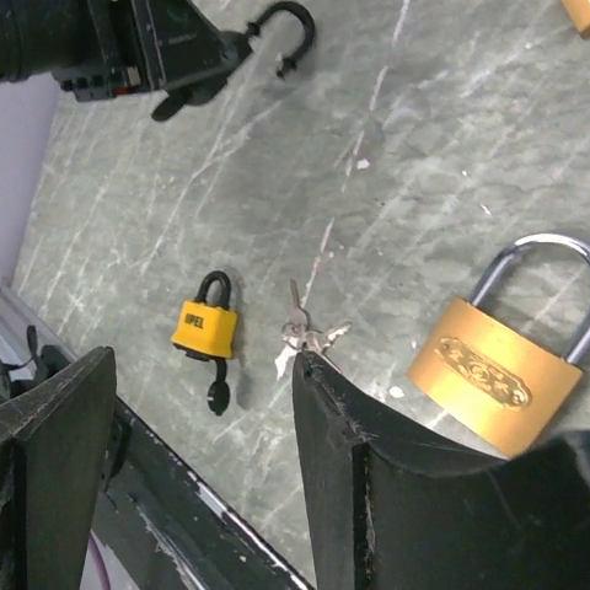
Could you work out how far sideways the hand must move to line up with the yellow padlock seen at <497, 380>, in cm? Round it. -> Right by 13cm
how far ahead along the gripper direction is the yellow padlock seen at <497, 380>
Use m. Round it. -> 0.05m
